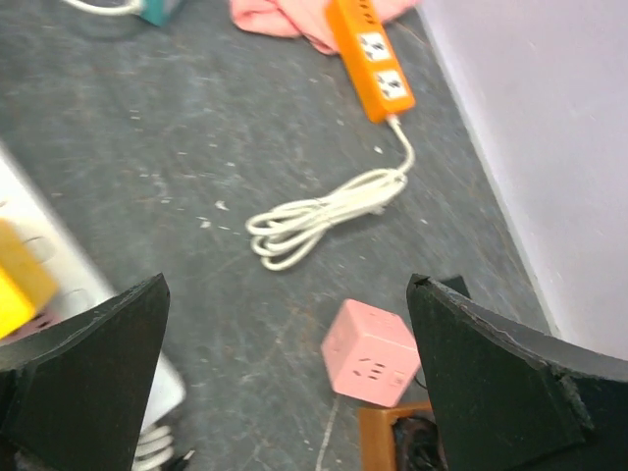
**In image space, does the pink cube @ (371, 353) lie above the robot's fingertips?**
no

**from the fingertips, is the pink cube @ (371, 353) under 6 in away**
no

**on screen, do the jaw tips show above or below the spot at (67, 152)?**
below

